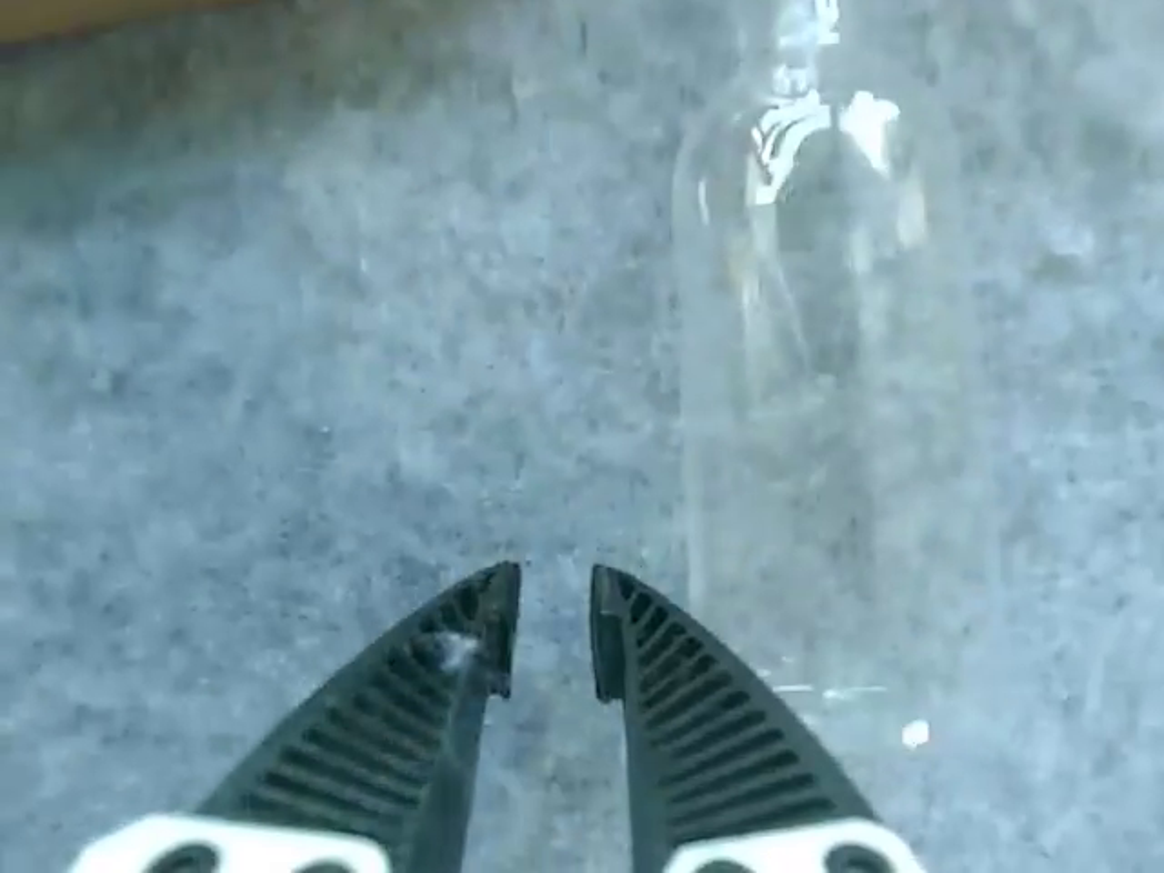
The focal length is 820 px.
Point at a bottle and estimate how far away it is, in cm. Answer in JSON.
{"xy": [842, 553], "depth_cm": 13.6}
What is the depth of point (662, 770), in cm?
8.8
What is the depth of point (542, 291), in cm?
14.2
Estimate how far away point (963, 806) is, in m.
0.130
